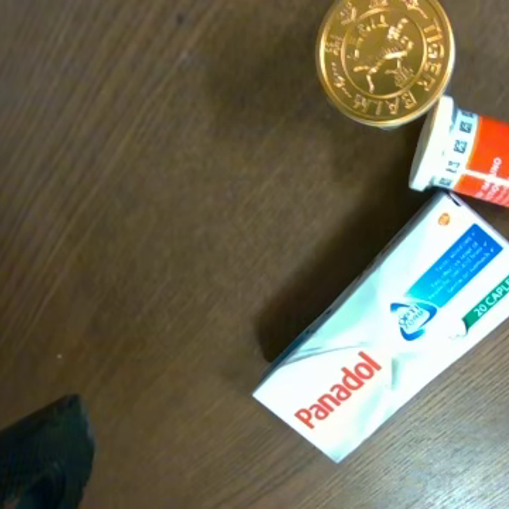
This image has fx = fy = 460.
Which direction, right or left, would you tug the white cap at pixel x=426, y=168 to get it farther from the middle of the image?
right
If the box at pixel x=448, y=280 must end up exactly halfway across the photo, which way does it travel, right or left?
left
